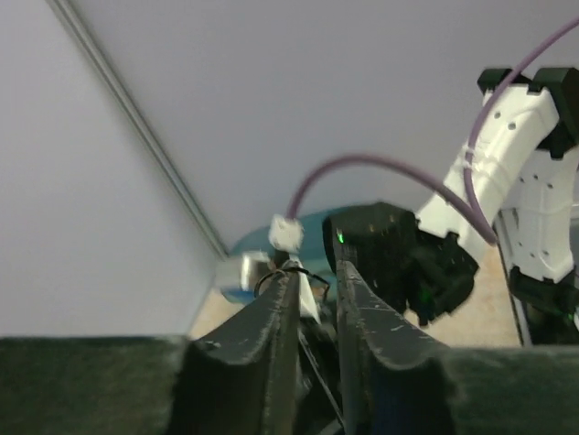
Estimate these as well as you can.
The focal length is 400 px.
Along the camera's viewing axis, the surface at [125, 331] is 33.2 in out.
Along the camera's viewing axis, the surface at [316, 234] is 39.2 in out.
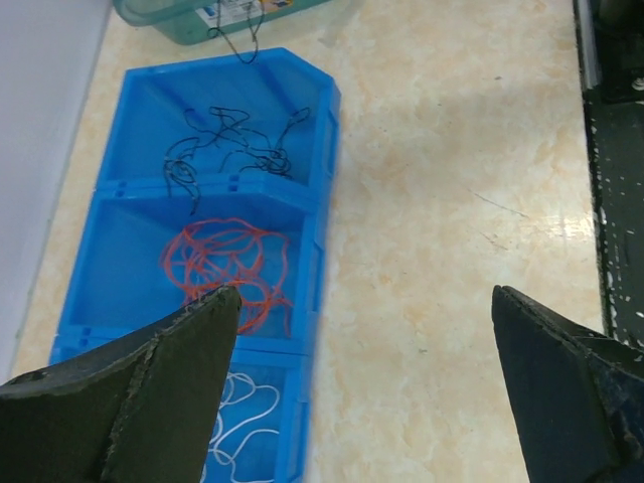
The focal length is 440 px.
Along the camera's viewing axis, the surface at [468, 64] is 19.6 in out.
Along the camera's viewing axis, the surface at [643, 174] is 15.4 in out.
